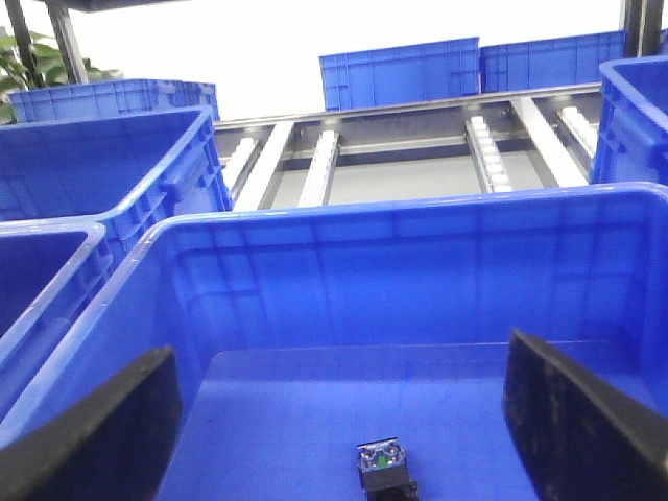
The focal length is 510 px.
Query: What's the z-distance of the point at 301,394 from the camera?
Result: about 478 mm
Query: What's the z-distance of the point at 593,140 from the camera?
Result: about 897 mm
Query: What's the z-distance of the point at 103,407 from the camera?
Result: about 86 mm
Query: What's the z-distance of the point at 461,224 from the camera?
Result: about 431 mm
